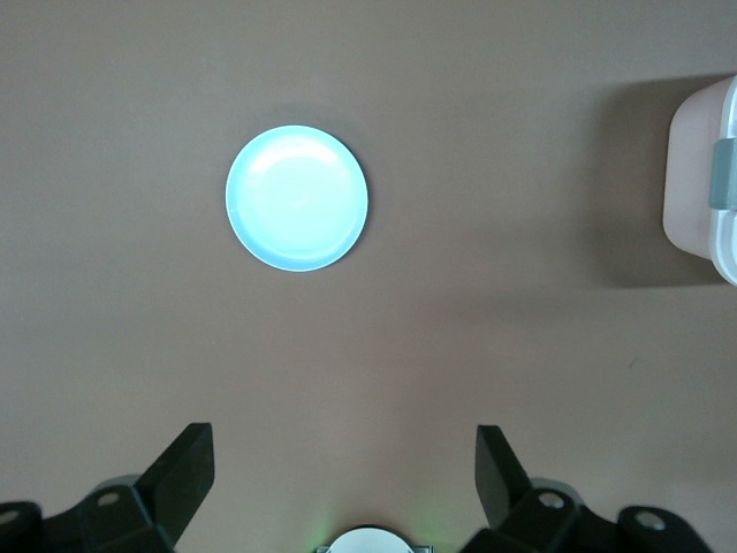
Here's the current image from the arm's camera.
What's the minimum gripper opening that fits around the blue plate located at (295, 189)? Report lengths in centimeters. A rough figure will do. ~18 cm
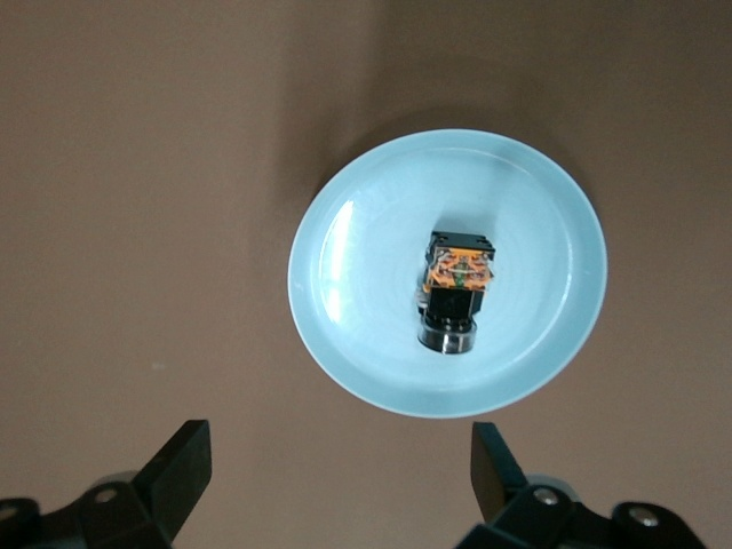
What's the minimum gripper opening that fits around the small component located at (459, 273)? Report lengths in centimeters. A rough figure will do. ~3 cm
